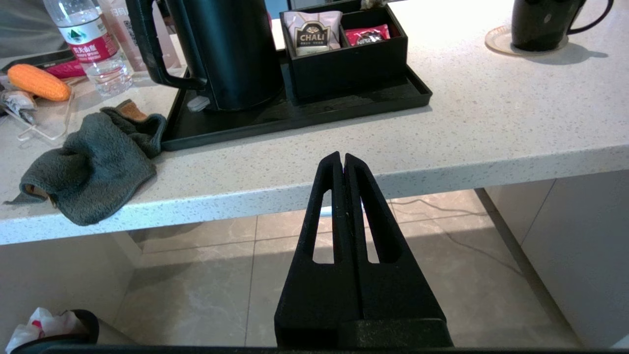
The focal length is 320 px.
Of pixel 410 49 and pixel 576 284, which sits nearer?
pixel 410 49

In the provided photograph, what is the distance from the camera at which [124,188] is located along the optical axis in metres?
0.363

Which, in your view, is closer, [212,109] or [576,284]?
[212,109]

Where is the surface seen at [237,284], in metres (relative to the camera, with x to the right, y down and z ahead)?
(-0.303, 0.395, 1.231)

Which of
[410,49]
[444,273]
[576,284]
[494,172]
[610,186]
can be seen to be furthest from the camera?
[444,273]

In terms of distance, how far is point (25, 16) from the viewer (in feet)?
2.942

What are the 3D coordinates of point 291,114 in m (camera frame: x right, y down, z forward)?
(-0.033, -0.091, 0.436)

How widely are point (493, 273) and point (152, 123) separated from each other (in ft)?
3.901

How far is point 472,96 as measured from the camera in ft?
1.380

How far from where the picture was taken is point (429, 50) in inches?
20.42

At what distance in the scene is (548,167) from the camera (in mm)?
352

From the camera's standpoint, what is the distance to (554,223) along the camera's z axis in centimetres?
94.4

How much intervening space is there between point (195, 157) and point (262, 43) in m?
0.180

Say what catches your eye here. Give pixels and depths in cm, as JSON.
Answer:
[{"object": "kettle", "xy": [230, 49], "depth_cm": 41.0}]

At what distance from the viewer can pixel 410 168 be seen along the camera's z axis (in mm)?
349

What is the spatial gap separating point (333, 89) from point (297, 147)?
0.415 feet

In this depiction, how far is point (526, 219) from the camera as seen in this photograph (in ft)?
3.568

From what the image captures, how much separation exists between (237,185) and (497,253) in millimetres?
1159
